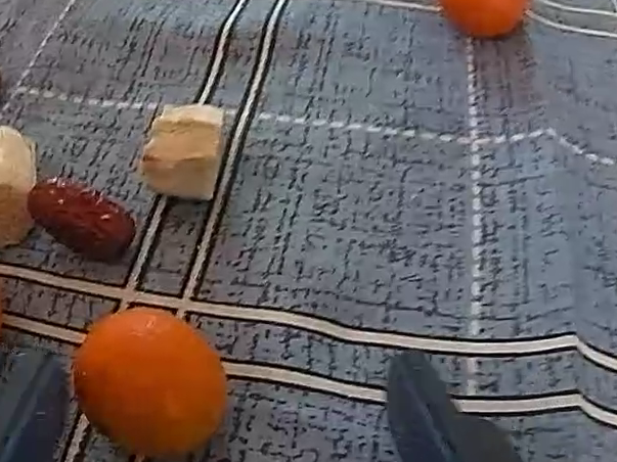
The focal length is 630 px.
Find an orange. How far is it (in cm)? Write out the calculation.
Position in the image: (149, 380)
Edge pixels: (92, 324), (209, 440)
Apparent size = sqrt((209 - 92)^2 + (440 - 324)^2) = 165 px
Real size: about 3.3 cm
Depth = focal length * real size / apparent size = 630 * 3.3 / 165 = 12.6 cm
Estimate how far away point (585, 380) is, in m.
0.124
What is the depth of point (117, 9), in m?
0.240
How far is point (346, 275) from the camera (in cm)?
15.4
